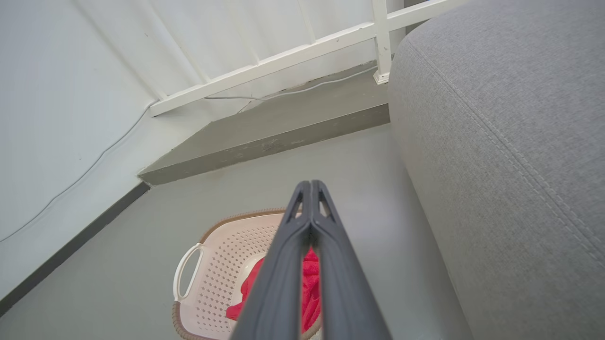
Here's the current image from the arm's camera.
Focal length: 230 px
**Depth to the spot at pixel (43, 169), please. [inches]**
around 27.6 inches

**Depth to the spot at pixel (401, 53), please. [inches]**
around 15.4 inches

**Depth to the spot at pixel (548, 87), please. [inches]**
around 7.2 inches

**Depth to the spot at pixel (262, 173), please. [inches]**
around 29.9 inches

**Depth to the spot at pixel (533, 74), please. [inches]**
around 7.8 inches

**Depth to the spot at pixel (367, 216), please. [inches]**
around 20.5 inches

